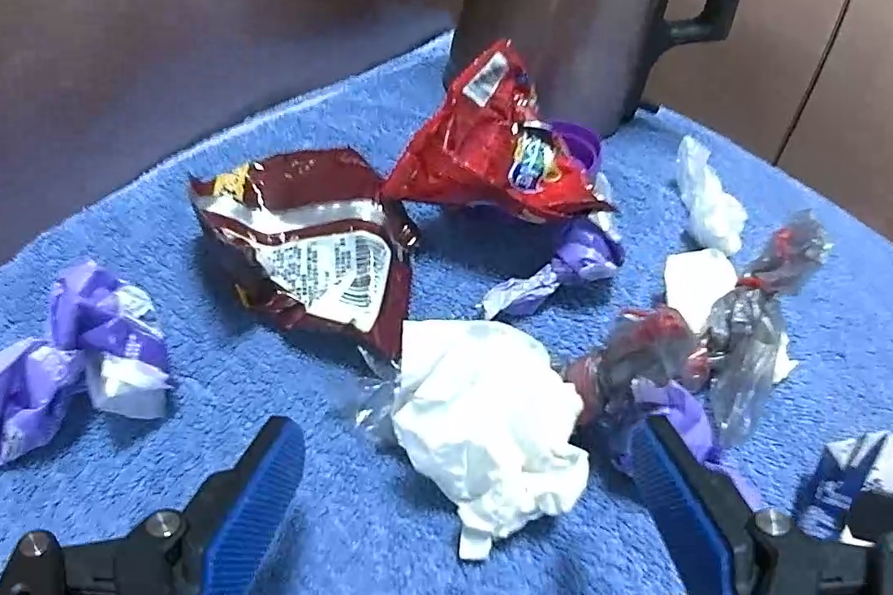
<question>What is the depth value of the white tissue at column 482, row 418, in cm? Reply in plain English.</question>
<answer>The distance from the camera to the white tissue at column 482, row 418 comes out to 13.7 centimetres.</answer>
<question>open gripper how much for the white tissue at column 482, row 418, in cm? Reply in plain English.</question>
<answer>The true width of the white tissue at column 482, row 418 is 5.1 centimetres.</answer>
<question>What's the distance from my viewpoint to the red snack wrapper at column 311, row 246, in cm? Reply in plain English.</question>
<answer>From the lens, the red snack wrapper at column 311, row 246 is about 19.3 centimetres away.</answer>
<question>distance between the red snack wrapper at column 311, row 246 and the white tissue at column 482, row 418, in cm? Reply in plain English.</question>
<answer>A straight line from the red snack wrapper at column 311, row 246 to the white tissue at column 482, row 418 would be 10.2 centimetres long.</answer>
